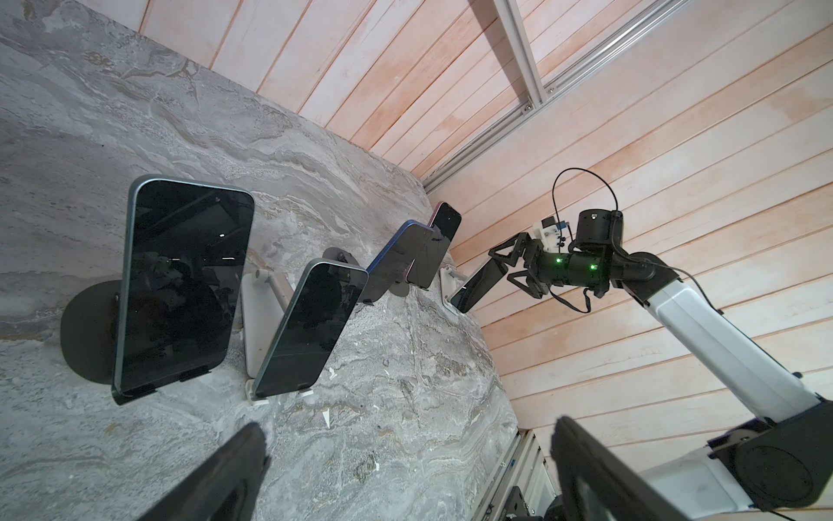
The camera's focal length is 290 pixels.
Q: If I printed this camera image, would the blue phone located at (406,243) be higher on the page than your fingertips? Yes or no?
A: yes
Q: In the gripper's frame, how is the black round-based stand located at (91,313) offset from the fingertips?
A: left by 24.3 centimeters, then down by 4.2 centimeters, then forward by 12.9 centimeters
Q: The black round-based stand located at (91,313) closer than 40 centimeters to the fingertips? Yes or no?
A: yes
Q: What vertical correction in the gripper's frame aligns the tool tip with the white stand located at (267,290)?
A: down by 8.6 centimeters
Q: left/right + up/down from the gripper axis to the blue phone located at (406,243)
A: right by 0.2 centimeters, then down by 5.9 centimeters
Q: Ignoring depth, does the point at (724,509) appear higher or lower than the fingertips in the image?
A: lower
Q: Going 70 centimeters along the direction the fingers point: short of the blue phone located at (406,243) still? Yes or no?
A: no
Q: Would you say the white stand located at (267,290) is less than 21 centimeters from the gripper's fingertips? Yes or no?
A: no
